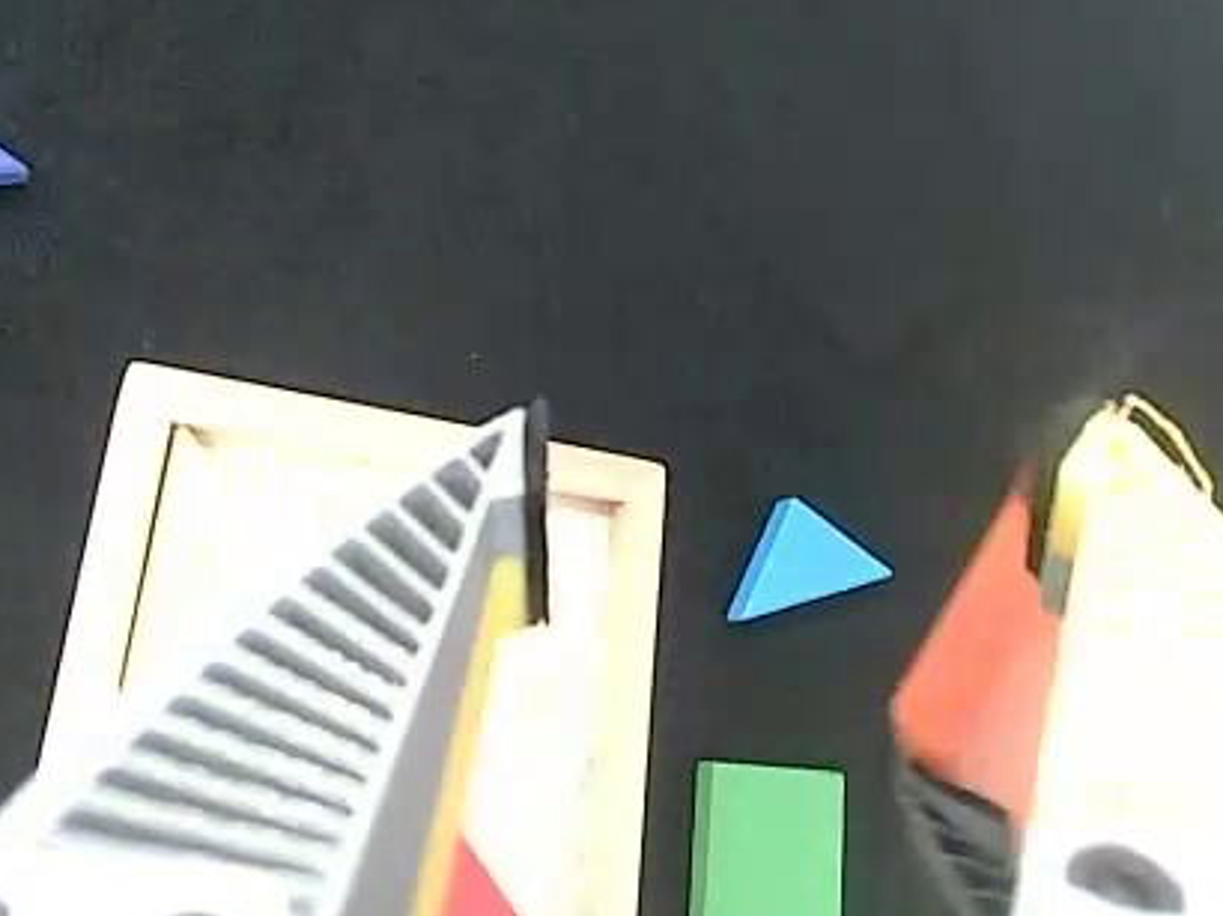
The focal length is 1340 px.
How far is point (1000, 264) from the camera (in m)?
0.413
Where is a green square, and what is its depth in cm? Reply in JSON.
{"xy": [768, 848], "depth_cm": 30.7}
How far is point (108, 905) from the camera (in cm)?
7.2
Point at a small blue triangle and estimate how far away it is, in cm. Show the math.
Pixel: (806, 565)
Edge pixels: (781, 499), (812, 602)
Apparent span = √((812 − 781)² + (602 − 499)²) = 108 px
Real span ≈ 2.6 cm
Distance = focal length × real span / apparent span = 1340 × 2.6 / 108 = 32.3 cm
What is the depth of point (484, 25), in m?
0.348
